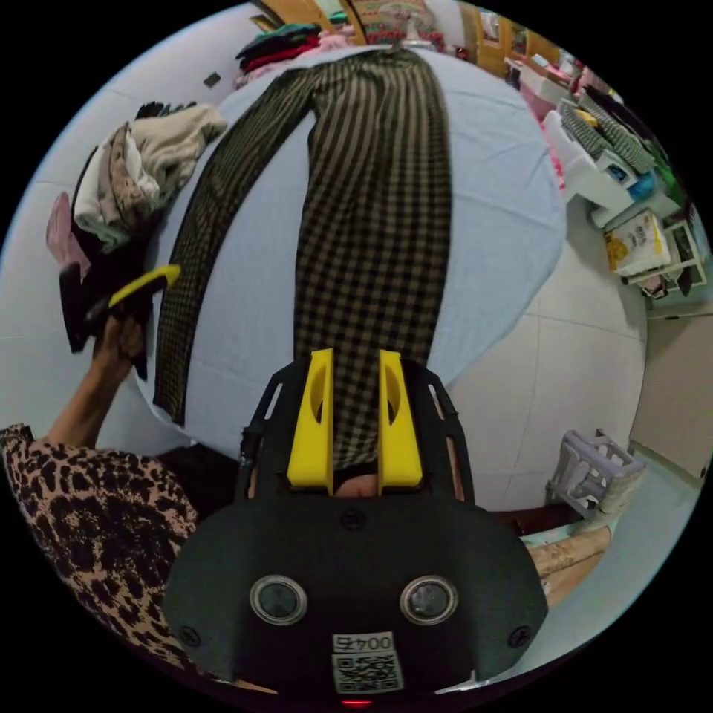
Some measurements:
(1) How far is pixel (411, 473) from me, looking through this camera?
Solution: approximately 2.4 inches
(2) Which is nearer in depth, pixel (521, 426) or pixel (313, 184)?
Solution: pixel (313, 184)
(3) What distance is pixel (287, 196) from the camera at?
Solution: approximately 11.8 inches
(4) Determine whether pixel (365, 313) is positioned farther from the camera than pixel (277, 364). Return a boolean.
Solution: false
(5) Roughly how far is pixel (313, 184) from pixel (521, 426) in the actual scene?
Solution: approximately 62.8 inches
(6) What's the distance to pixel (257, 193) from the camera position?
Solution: approximately 12.4 inches
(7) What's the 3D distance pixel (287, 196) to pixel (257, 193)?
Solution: approximately 3.5 inches
